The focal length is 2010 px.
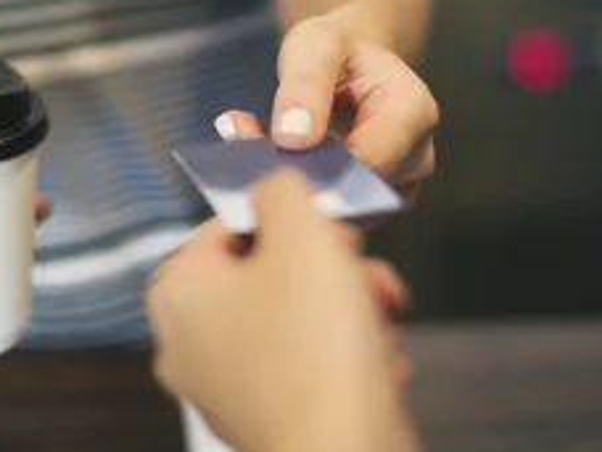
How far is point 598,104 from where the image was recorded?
79.3 inches

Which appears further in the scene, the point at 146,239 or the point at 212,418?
the point at 146,239

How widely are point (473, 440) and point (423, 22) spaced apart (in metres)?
0.25

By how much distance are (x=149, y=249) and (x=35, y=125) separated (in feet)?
1.40

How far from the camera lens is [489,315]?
6.95 feet

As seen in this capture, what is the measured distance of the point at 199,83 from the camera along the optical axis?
1262mm

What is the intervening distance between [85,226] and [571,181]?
901mm

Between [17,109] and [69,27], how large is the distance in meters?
0.41

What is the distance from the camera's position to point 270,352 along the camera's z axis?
0.62 m

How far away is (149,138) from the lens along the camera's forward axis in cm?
125

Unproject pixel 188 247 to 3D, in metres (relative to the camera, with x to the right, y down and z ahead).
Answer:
(-0.04, 0.01, 0.71)

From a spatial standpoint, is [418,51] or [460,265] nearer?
[418,51]

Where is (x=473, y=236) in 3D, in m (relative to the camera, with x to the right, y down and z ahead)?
(0.18, 0.01, 2.08)

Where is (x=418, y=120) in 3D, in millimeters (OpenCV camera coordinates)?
(50, -45, 861)

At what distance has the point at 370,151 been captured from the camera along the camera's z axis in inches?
32.9

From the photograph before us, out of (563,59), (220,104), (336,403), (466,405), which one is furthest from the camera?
(563,59)

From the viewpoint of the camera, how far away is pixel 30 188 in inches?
34.2

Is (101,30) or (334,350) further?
(101,30)

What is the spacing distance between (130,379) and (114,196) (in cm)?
18

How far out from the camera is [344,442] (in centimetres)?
58

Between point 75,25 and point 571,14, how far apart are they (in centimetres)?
85

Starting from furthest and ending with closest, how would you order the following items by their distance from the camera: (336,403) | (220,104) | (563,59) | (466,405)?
(563,59)
(220,104)
(466,405)
(336,403)

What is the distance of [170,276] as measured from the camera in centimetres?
69
